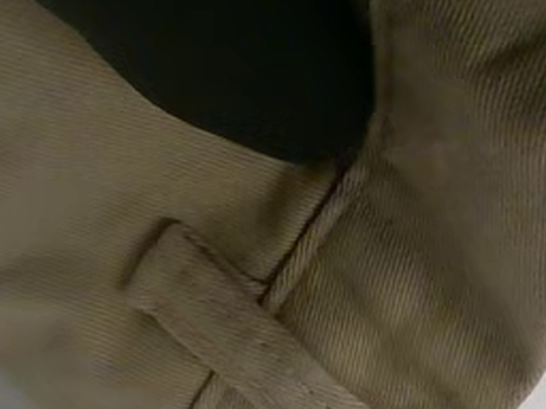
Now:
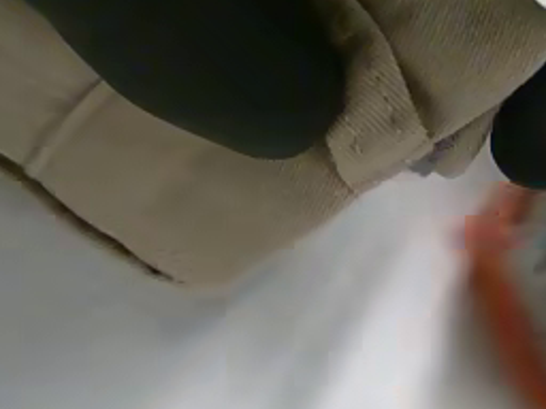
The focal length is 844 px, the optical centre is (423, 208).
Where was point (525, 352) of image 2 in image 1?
out of view
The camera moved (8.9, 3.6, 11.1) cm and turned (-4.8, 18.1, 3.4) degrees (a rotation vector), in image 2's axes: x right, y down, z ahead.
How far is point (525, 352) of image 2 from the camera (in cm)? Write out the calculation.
Same point in image 1: out of view, so can't triangulate
Depth ≈ 28.4 cm
